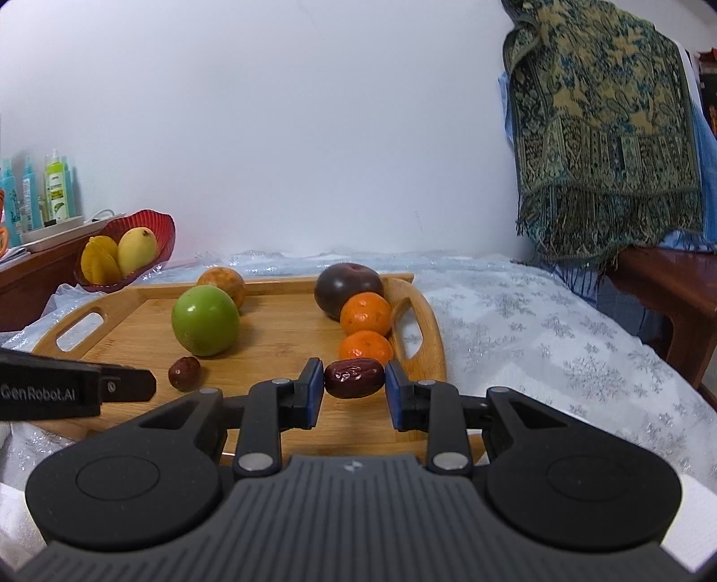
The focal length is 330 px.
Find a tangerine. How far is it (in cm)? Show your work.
Position in the image: (362, 344)
Edges: (341, 342), (392, 350)
Span in pixels = sqrt((392 - 341)^2 + (350 - 342)^2) = 52 px
True span ≈ 3.5 cm
Depth = focal length * true span / span in pixels = 330 * 3.5 / 52 = 22.2 cm
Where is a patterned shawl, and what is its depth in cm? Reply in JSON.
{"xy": [606, 156], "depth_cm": 50.6}
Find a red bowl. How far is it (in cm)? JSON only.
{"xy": [157, 223], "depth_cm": 56.6}
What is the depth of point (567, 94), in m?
0.462
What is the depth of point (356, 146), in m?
0.643
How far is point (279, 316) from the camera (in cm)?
32.6
